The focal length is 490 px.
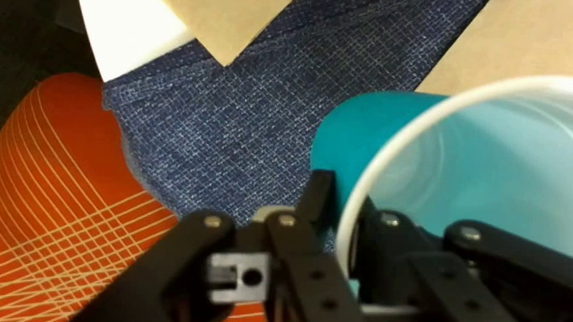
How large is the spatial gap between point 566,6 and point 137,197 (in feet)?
1.582

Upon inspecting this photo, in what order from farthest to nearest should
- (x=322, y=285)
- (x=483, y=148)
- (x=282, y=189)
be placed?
(x=282, y=189)
(x=483, y=148)
(x=322, y=285)

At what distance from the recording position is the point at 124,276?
102 mm

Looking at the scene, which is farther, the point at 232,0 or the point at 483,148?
the point at 232,0

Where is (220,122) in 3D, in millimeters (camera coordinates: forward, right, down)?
(300, -41, -24)

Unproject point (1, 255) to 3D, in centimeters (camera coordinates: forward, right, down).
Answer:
(61.1, -37.3, 12.5)

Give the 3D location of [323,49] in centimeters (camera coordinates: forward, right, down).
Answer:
(29.3, 2.2, -6.7)

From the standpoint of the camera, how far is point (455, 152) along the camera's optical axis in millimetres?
245

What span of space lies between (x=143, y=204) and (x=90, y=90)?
185mm

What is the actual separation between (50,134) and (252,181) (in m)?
0.409

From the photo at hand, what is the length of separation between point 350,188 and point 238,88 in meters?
0.164

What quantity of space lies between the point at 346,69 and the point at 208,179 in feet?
0.356

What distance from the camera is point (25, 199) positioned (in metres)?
0.601

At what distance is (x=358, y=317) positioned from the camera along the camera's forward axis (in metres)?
0.087

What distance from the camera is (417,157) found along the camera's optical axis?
0.251 meters

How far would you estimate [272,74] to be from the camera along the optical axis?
0.296m

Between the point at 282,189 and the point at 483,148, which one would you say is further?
the point at 282,189

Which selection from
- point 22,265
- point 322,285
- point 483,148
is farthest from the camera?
point 22,265

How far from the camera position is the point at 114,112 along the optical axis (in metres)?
0.300

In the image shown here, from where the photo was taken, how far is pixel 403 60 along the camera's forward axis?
295mm

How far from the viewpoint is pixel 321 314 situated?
0.287 feet

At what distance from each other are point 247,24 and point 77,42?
85.4 centimetres
